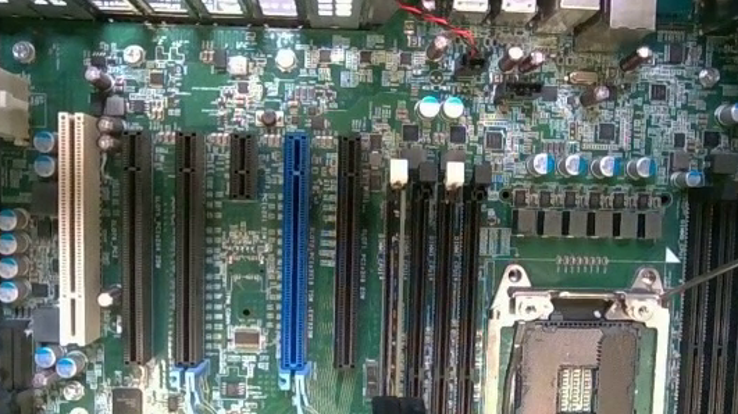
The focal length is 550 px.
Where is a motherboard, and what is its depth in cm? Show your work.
Position in the image: (271, 228)
Edge pixels: (3, 282), (700, 270)
Size in the image = √((700 − 3)² + (282 − 270)²) = 697 px
True size ≈ 27.3 cm
Depth = focal length × true size / size in the image = 550 × 27.3 / 697 = 21.5 cm
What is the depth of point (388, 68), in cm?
21.4
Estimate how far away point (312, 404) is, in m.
0.221
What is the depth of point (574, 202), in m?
0.219
